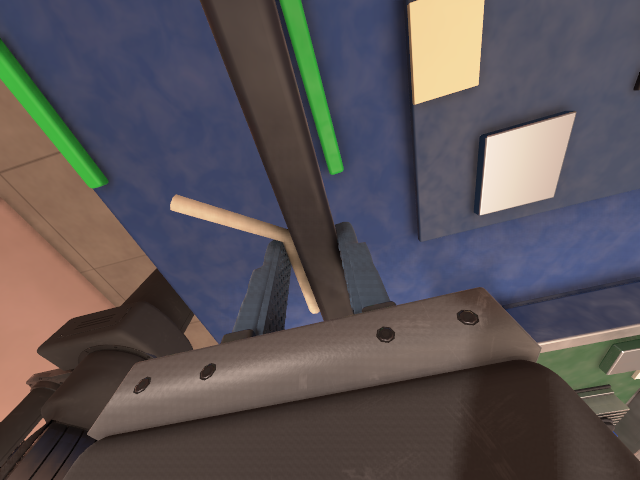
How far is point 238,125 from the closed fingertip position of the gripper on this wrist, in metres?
0.31

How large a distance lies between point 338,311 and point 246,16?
155 millimetres

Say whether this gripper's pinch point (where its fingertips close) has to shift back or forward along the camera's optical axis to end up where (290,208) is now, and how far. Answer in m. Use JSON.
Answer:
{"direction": "back", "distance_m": 0.036}

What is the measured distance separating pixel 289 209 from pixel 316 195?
1.6 centimetres

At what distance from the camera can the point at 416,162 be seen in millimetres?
380

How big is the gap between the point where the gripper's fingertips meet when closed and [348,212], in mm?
306

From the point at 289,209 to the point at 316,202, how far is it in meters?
0.01

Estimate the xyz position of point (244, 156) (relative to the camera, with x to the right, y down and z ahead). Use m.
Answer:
(-0.129, -0.143, 0.388)

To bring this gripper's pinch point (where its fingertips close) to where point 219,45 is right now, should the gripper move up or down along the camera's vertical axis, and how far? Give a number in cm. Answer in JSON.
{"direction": "up", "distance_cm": 7.6}

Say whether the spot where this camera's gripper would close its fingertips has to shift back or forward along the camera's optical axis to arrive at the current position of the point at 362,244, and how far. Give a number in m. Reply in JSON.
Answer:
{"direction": "back", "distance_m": 0.036}

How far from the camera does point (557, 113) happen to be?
0.34 metres

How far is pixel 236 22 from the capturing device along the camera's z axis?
0.267ft

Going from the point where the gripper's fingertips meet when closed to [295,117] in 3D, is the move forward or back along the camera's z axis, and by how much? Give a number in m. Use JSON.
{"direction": "back", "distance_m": 0.057}

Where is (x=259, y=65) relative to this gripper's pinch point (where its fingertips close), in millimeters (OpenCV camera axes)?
(-18, -70, -67)

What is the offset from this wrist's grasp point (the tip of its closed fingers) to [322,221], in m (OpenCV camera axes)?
(0.007, -0.012, -0.032)

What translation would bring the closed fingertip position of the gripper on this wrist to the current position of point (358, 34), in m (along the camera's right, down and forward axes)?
(0.058, -0.286, 0.159)

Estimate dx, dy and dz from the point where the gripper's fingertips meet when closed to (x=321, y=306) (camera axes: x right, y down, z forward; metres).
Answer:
(0.006, 0.043, 0.001)

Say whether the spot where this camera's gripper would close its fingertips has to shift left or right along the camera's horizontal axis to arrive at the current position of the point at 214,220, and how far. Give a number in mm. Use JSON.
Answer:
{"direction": "left", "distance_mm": 56}

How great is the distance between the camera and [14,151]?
1.04 m

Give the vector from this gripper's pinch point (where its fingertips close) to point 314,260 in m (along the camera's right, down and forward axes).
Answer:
(0.002, 0.010, -0.019)
